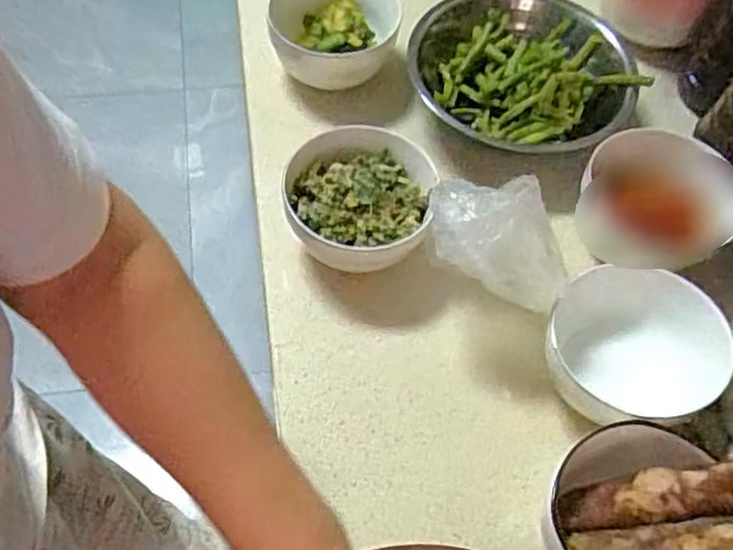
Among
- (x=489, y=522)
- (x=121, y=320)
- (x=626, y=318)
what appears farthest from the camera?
(x=626, y=318)

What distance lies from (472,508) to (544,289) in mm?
149

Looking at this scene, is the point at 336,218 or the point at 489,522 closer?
the point at 489,522

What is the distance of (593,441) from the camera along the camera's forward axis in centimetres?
44.1

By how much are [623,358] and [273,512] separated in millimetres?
283

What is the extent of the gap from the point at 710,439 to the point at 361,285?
0.255 meters

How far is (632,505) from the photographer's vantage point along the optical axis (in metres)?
0.408

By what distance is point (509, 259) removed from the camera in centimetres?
44.1

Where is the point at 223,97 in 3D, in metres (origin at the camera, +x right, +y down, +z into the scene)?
(-0.384, -0.463, 1.861)

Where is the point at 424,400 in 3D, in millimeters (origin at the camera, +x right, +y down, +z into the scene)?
(40, 89, 485)

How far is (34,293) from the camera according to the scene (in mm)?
341

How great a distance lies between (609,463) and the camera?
0.431 meters

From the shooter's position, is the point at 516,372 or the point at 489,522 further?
the point at 516,372

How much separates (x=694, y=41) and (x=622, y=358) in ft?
1.051

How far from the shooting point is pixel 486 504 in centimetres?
44.9

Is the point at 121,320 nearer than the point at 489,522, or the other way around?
the point at 121,320

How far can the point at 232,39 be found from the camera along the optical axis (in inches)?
72.75

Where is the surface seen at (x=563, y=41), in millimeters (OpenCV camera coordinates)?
(165, -196, 623)

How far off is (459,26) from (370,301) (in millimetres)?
286

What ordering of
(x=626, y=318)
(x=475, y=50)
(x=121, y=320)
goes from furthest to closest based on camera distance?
(x=475, y=50), (x=626, y=318), (x=121, y=320)

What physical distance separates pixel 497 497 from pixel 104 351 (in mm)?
267

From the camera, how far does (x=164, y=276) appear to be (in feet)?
1.103

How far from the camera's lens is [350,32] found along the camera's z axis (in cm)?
61.4
